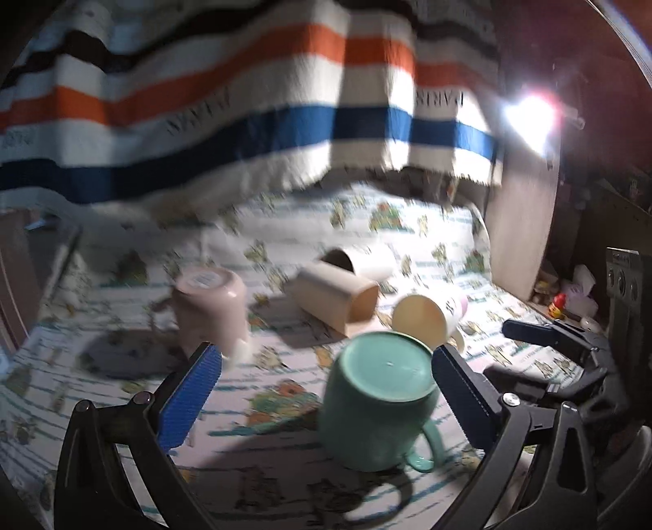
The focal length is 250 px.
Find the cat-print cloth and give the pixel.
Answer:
[277, 412]

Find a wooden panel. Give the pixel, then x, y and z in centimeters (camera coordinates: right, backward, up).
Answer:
[524,228], at (45.6, -43.3, 9.9)

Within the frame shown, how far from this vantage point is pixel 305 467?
15.3 centimetres

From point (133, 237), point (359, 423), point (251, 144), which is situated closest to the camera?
point (359, 423)

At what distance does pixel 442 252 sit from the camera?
1.747ft

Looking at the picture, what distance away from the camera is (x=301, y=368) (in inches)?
10.20

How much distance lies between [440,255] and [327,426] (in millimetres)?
482

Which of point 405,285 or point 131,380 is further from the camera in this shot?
point 405,285

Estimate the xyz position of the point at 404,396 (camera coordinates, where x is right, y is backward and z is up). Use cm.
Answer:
(4.6, -12.9, -7.3)

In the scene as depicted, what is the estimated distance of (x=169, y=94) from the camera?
26.7cm

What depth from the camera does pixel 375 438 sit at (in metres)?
0.13

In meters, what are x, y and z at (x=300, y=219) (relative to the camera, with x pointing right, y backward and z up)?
(-0.043, -0.437, 0.093)

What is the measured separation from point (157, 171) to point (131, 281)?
0.663 ft

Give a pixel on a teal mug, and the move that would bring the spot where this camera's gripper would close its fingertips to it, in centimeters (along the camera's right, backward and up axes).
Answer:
[379,402], offset (3.1, 0.4, -3.9)

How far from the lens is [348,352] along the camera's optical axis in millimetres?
163

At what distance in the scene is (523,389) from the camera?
9.7 cm

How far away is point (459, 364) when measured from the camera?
86 millimetres

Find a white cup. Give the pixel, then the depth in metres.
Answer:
(361, 259), 0.387 metres

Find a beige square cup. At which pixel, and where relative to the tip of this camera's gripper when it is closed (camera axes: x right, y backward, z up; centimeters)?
[336,304], offset (1.5, -17.0, -0.4)

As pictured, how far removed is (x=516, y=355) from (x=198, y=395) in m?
0.40

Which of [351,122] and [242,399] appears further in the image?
[351,122]

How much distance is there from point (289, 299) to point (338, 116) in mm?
312

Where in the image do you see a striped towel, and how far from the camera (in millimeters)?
[245,102], 261 millimeters
